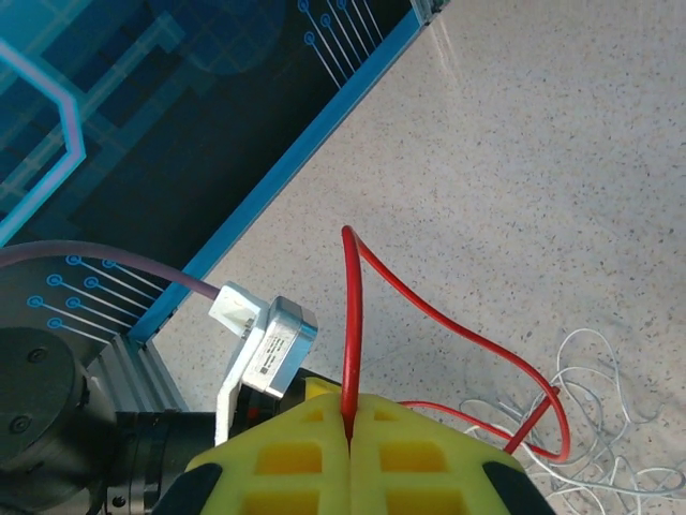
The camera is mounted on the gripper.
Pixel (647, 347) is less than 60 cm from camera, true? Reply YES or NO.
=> YES
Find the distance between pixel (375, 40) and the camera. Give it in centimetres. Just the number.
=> 68.1
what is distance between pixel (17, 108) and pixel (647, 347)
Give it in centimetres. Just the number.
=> 63.0
